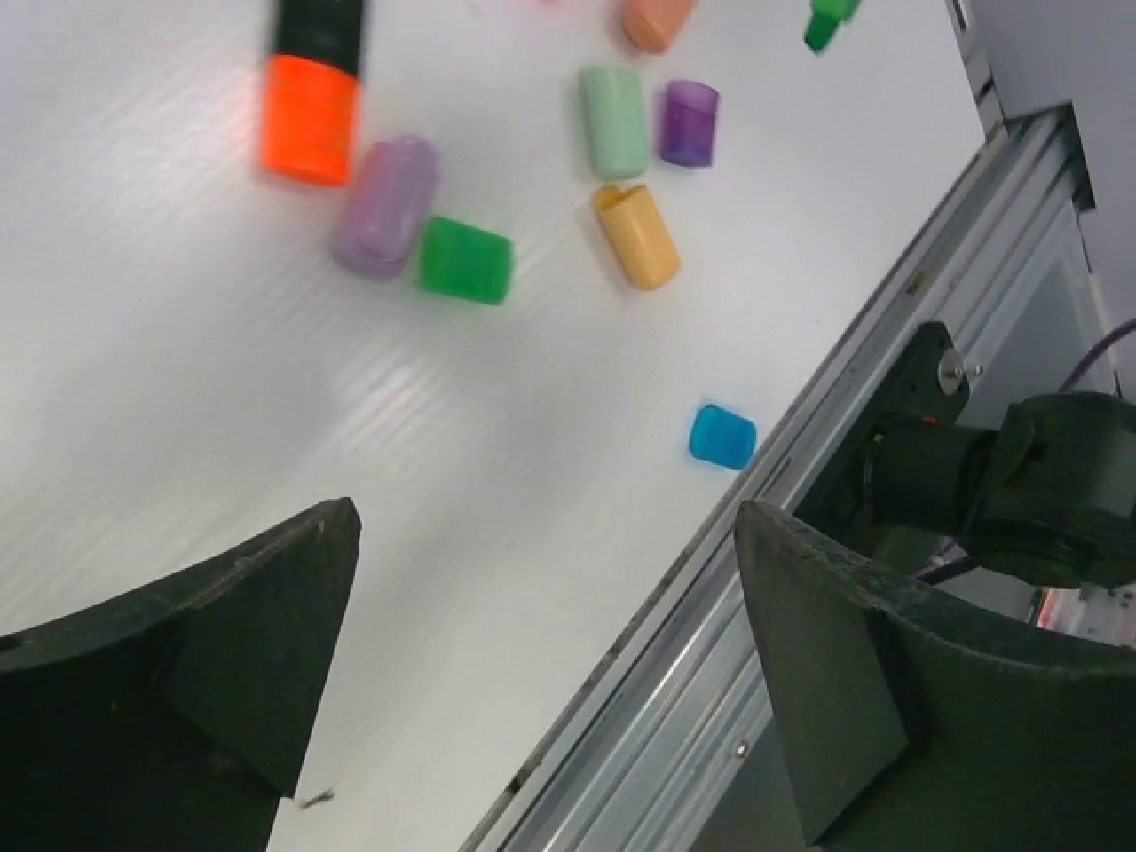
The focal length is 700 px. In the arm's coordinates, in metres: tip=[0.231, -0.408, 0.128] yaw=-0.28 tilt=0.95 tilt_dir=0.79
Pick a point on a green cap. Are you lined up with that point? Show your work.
Green cap: at (467, 261)
Where the gripper would land if it went straight down: (372, 455)
Error right in the picture ≈ 0.031 m
Error up in the picture ≈ 0.068 m
Picture right, in the arm's axes = (cos(yaw), sin(yaw)) = (cos(-0.28), sin(-0.28)) = (0.961, -0.276)
Picture up, in the arm's axes = (-sin(yaw), cos(yaw)) = (0.276, 0.961)
Move = error right * picture right + error up * picture up = 0.031 * (0.961, -0.276) + 0.068 * (0.276, 0.961) = (0.049, 0.057) m
Goal = tip + move = (0.231, -0.408) + (0.049, 0.057) = (0.280, -0.351) m
Length of the move = sqrt(0.049^2 + 0.057^2) = 0.075 m
Lined up (within 0.02 m)? 0.075 >= 0.02, so no
